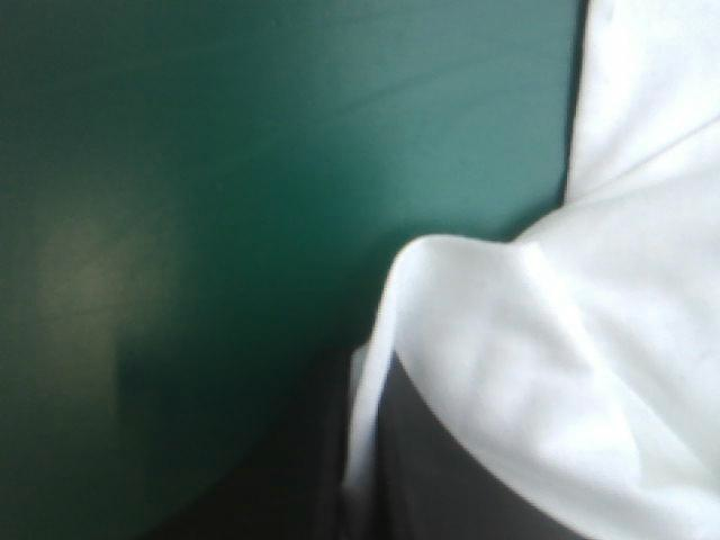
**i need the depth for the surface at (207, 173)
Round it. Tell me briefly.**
5 in, roughly.

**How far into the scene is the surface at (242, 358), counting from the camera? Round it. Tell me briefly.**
About 5 in.

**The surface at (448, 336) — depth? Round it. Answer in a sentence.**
I'd estimate 5 in.

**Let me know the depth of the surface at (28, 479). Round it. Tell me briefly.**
5 in.

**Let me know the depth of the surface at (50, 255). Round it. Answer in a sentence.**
The surface at (50, 255) sits about 5 in away.

